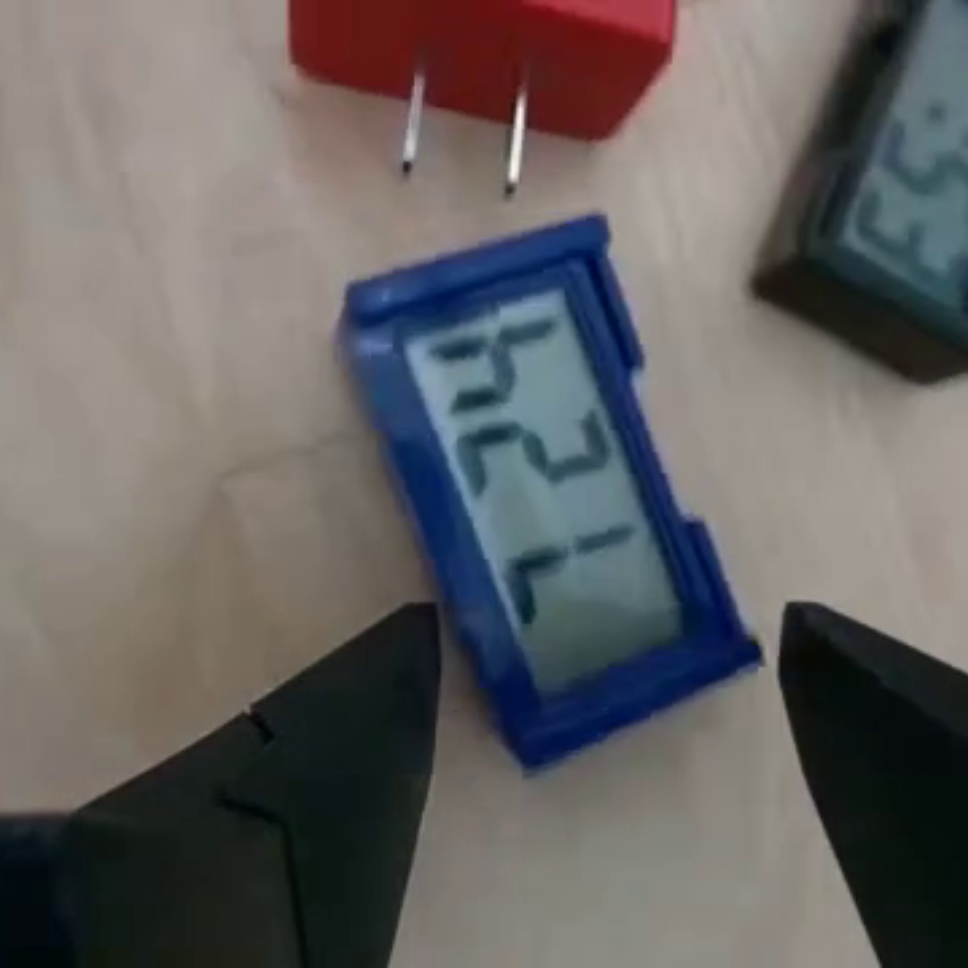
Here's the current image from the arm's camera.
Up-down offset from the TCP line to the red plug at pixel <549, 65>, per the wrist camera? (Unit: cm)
up by 6.7
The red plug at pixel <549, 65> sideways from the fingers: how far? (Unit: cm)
left by 0.8
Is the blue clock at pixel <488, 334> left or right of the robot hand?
left
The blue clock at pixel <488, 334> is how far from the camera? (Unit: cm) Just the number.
11.1
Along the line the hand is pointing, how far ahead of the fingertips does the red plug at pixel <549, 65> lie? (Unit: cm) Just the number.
2.5
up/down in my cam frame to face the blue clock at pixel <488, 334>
up
